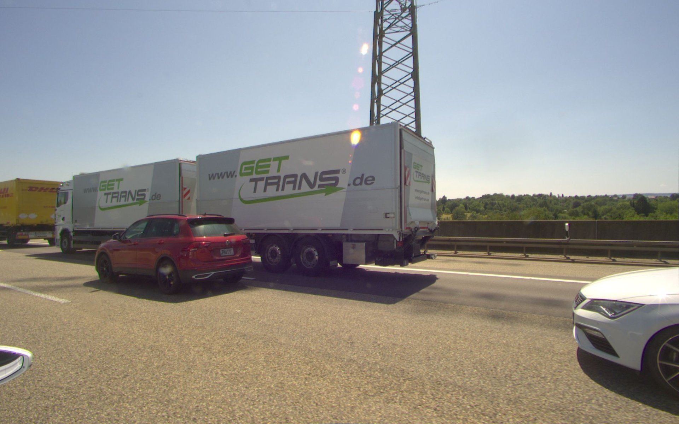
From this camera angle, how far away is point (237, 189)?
1064 cm

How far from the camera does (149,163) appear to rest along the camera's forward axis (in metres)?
13.2

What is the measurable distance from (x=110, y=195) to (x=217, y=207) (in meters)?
6.89

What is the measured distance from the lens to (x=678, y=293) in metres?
3.00

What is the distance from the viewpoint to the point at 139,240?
7.74 metres

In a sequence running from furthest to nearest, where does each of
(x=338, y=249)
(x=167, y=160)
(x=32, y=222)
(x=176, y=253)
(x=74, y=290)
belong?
(x=32, y=222), (x=167, y=160), (x=338, y=249), (x=74, y=290), (x=176, y=253)

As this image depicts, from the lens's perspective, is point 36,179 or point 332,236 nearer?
point 332,236

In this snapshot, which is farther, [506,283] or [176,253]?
[506,283]

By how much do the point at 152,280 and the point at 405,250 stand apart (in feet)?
21.2

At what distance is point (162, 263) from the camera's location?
7.26 meters

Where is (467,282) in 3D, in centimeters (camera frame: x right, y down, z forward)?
(313, 152, 851)

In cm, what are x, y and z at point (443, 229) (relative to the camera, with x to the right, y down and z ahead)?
(482, 48, 1618)

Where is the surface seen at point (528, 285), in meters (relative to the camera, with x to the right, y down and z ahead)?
(4.44, 1.52, 8.17)

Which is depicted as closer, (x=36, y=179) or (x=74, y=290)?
(x=74, y=290)

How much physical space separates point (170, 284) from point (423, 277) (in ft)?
20.1

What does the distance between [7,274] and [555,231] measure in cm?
1863

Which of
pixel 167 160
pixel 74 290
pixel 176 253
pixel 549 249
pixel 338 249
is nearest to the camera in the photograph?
pixel 176 253

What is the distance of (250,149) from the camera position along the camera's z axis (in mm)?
10399

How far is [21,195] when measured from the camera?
2104 cm

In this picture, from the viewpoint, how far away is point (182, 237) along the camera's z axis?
23.3 feet

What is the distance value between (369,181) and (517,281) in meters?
4.50

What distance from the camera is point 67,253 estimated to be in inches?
647

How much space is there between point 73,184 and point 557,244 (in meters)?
21.3
